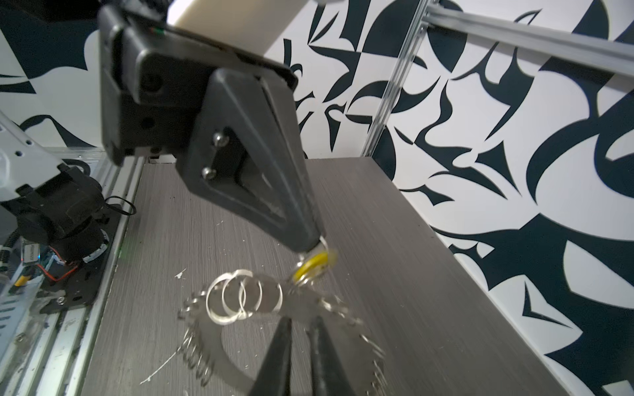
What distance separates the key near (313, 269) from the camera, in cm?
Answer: 10.6 cm
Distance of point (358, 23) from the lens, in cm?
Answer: 58.4 cm
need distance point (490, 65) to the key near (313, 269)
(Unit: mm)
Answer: 631 mm
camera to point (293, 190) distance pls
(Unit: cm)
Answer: 9.8 cm
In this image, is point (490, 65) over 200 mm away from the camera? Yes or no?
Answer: Yes
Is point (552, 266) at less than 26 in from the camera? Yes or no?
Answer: Yes
